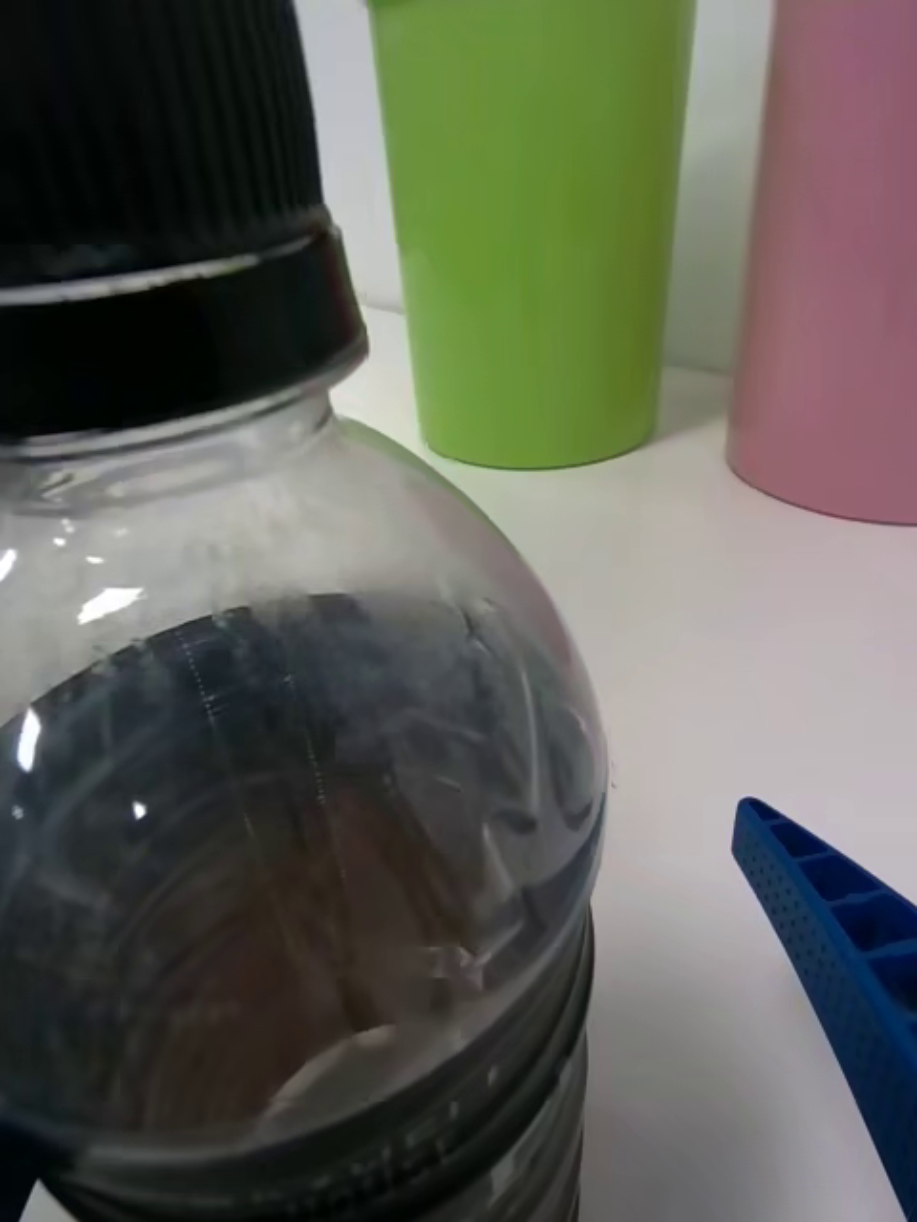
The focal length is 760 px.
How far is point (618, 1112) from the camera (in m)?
0.153
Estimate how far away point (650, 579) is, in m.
0.320
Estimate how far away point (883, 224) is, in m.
0.286
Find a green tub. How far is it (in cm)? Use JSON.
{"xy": [537, 218], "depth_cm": 34.8}
